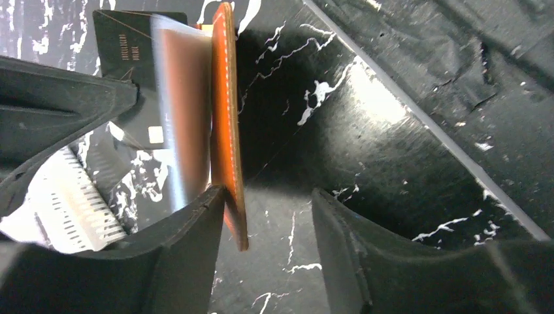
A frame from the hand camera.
[request] Point (78, 188) — depth?
[reply] 0.337 meters.
[request] Measure the straight-line distance from point (78, 188) to the basket at (78, 206).
[reply] 0.033 meters.
[request] How much distance lies between the dark credit card at (127, 52) and point (318, 216), point to point?
[reply] 0.146 meters.
